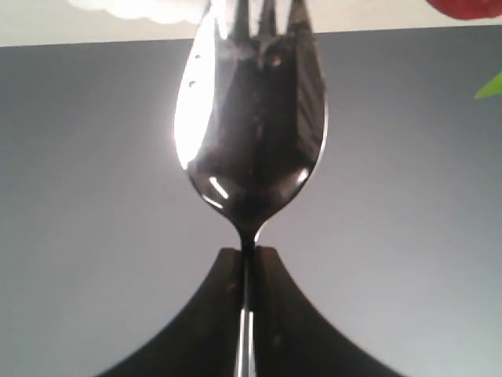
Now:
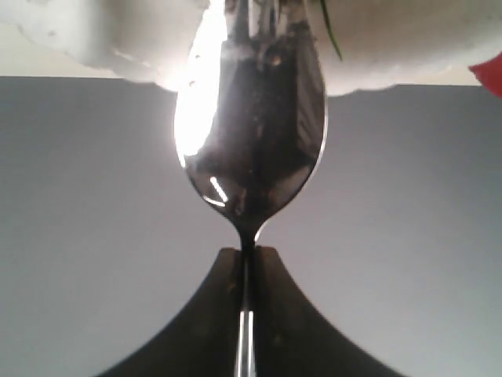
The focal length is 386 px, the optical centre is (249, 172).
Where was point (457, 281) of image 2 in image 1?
[456, 228]
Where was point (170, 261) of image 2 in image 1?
[175, 224]
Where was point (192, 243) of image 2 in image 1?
[195, 206]
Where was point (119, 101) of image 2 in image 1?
[113, 71]
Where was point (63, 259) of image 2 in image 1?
[72, 227]
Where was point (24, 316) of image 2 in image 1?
[41, 282]
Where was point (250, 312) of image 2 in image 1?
moved
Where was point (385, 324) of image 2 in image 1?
[386, 272]
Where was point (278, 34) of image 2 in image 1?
moved
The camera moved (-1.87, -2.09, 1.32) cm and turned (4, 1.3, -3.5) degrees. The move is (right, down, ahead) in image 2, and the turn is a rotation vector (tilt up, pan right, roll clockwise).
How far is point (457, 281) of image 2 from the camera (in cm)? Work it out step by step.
Same point in image 1: (456, 228)
Lens distortion: small
Corrected for the turn = (456, 228) rotated by (-4, -1.3, 3.5) degrees = (443, 267)
Shift in x = 443 - 457 = -14 px
Pixels from centre = 443 - 249 = 194 px
Depth = (focal length × move right - pixels from centre × move ahead) / shift = (386 × (-1.87) - 194 × 1.32) / (-14) = (-721.82 - 256.08) / (-14) = -977.9 / (-14) = 69.8 cm
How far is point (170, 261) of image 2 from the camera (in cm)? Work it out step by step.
Same point in image 1: (175, 224)
Lens distortion: small
Corrected for the turn = (175, 224) rotated by (-4, -1.3, 3.5) degrees = (161, 247)
Shift in y = 247 - 261 = -14 px
Pixels from centre = 247 - 172 = 75 px
Depth = (focal length × move down - pixels from centre × move ahead) / shift = (386 × (-2.09) - 75 × 1.32) / (-14) = (-806.74 - 99) / (-14) = -905.74 / (-14) = 64.7 cm
